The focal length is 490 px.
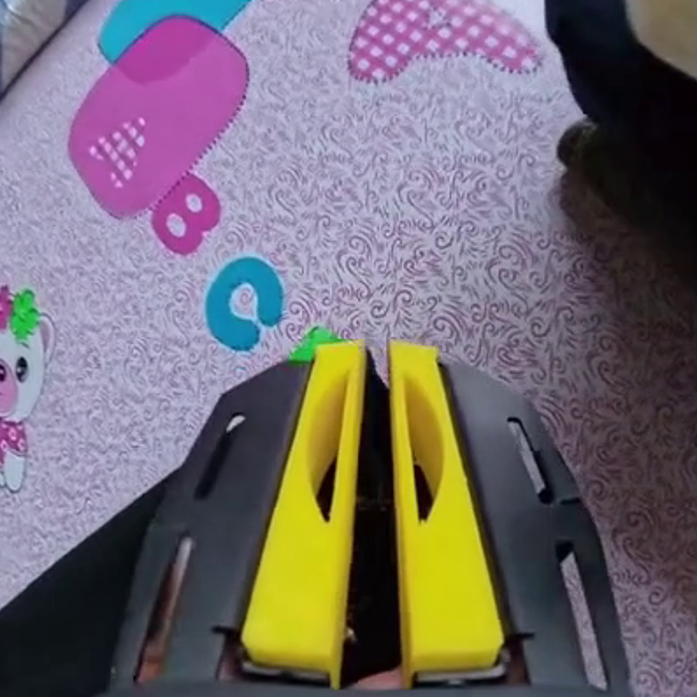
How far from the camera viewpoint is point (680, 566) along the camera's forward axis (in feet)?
0.484

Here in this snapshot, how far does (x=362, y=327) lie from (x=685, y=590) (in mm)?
165

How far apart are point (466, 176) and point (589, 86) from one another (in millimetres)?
85

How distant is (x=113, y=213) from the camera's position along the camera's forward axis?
26.1 centimetres

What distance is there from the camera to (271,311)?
0.709ft

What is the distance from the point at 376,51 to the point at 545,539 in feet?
0.754

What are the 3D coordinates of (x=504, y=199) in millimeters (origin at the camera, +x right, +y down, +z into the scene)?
(63, -60, 188)

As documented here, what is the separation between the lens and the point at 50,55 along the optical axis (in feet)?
1.054

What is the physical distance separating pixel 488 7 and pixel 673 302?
16.3 cm

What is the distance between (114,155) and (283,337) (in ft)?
0.556

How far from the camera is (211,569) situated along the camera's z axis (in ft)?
0.223

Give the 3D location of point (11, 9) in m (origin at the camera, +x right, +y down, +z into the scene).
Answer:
(-0.272, -0.272, 0.288)

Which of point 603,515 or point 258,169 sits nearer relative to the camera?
point 603,515

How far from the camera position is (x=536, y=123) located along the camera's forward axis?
0.187 metres

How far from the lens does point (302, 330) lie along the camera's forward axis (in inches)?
8.26

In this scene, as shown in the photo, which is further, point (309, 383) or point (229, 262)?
point (229, 262)

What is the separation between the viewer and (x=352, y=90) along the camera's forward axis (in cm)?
21.9

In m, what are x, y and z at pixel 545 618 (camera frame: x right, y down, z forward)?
(0.027, 0.038, 0.060)

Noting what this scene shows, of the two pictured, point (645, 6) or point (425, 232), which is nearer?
point (645, 6)

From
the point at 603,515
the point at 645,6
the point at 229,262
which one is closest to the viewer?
the point at 645,6

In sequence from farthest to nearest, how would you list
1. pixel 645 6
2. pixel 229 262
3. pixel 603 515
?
pixel 229 262
pixel 603 515
pixel 645 6

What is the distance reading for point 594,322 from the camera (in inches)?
6.72

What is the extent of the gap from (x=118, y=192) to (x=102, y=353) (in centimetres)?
9.4
